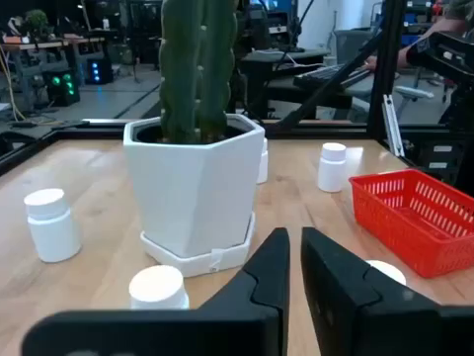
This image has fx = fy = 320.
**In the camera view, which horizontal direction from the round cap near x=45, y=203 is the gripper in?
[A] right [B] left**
A

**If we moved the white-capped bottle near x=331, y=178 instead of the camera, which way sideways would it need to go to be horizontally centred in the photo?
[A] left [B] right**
A

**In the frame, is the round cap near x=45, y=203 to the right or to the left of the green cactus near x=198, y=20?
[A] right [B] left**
B

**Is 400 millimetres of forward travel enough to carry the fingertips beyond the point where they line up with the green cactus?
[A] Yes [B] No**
A

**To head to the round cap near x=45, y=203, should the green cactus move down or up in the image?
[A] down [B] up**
A

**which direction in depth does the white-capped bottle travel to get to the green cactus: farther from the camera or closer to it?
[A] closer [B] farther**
A

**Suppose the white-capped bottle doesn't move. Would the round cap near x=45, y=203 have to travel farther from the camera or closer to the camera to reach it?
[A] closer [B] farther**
B

